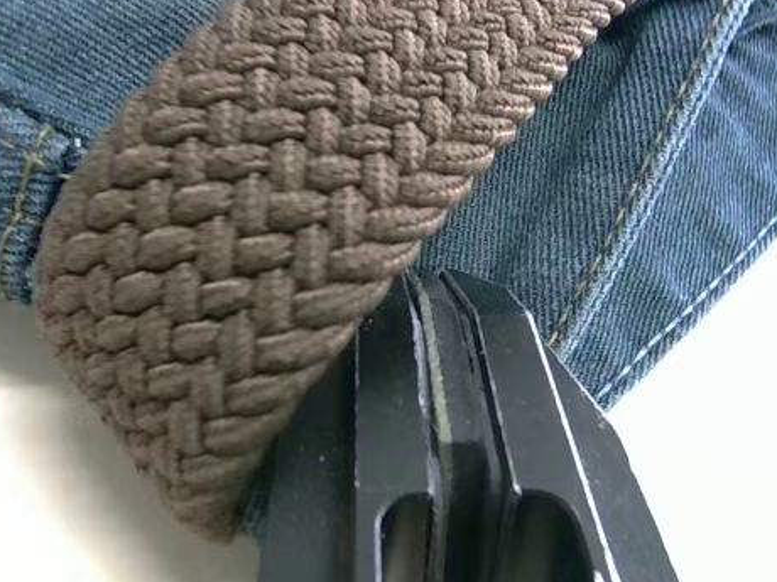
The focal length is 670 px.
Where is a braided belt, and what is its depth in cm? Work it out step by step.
Location: (338, 154)
Opposite edges: (184, 41), (435, 232)
Apparent span = sqrt((435 - 184)**2 + (232 - 41)**2) = 315 px
Actual span ~ 3.3 cm
Depth = focal length * actual span / apparent span = 670 * 3.3 / 315 = 7.0 cm
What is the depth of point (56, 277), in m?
0.07
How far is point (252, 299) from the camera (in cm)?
6.2
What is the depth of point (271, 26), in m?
0.07
